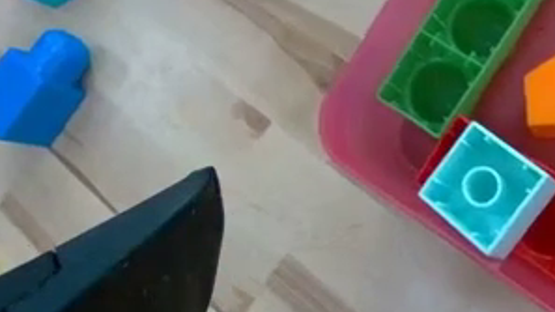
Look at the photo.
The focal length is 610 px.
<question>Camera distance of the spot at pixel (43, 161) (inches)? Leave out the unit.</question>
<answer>14.0</answer>
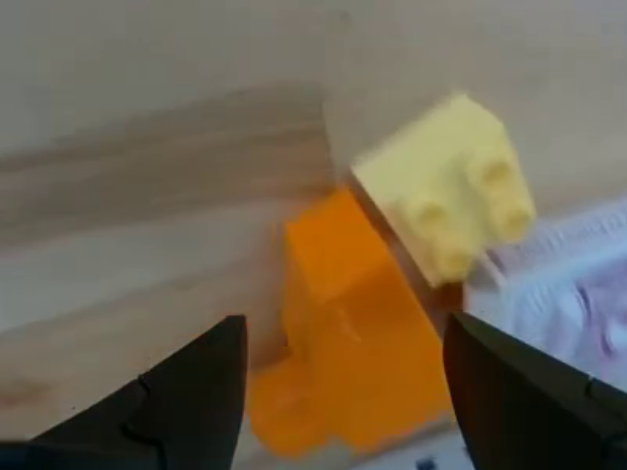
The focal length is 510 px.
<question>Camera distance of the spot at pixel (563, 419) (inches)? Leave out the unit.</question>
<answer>2.6</answer>
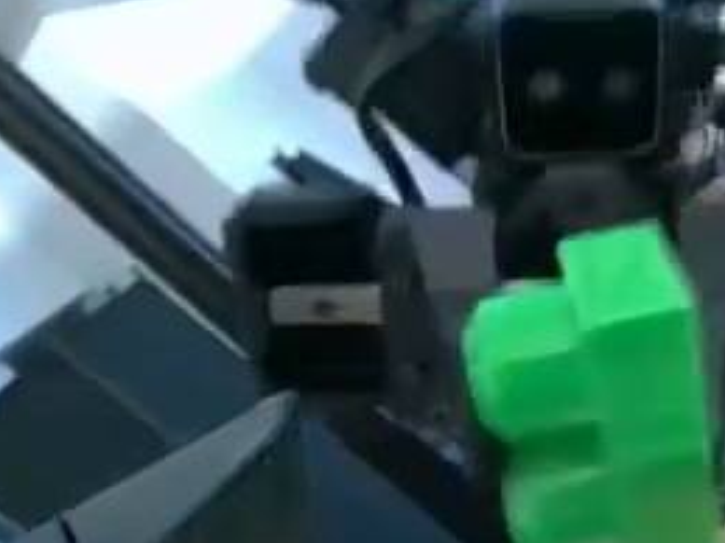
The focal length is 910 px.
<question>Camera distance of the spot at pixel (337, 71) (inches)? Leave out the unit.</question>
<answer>12.1</answer>
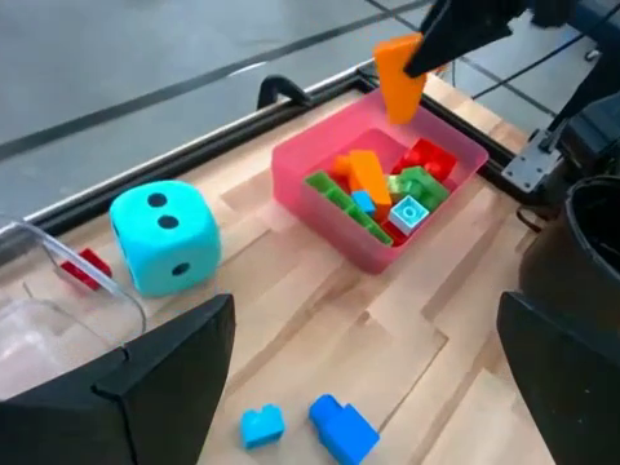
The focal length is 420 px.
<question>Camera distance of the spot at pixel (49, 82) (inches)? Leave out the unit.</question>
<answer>75.8</answer>
